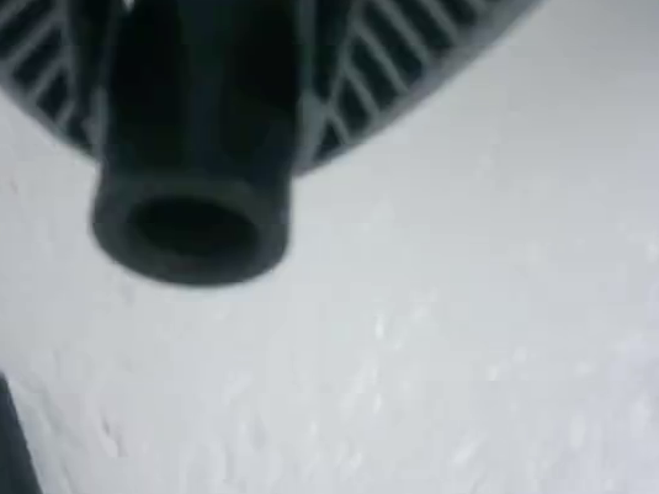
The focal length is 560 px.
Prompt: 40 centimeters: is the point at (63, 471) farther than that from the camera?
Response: No.

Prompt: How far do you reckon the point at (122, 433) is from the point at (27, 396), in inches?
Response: Around 1.8 inches.

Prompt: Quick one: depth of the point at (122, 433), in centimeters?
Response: Around 26.7 centimeters.

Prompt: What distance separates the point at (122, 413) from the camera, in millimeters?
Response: Around 264 millimeters.

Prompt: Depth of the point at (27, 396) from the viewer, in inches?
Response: Around 10.3 inches.

